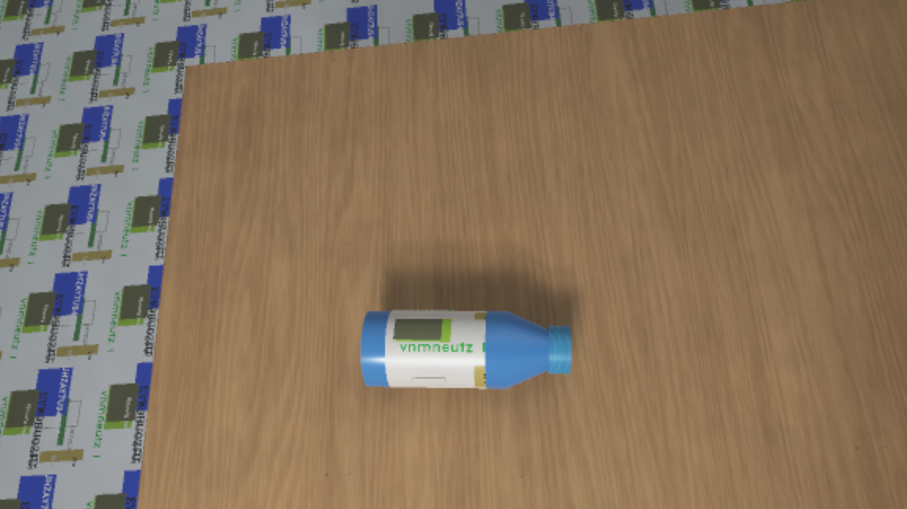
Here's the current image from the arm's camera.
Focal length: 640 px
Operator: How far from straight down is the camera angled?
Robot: 23 degrees.
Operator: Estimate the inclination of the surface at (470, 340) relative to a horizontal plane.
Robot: 1 degree.
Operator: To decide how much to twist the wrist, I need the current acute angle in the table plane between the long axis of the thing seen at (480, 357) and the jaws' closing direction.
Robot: 2 degrees.
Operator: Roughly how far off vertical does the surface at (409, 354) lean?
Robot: 68 degrees.
